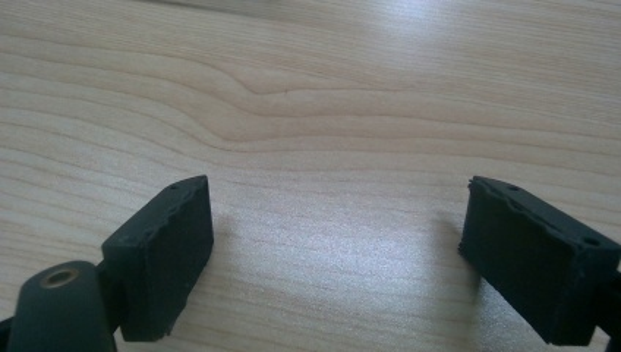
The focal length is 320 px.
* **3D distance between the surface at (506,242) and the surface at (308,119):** 8.0 cm
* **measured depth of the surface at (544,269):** 6.3 cm
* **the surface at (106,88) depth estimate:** 13.4 cm
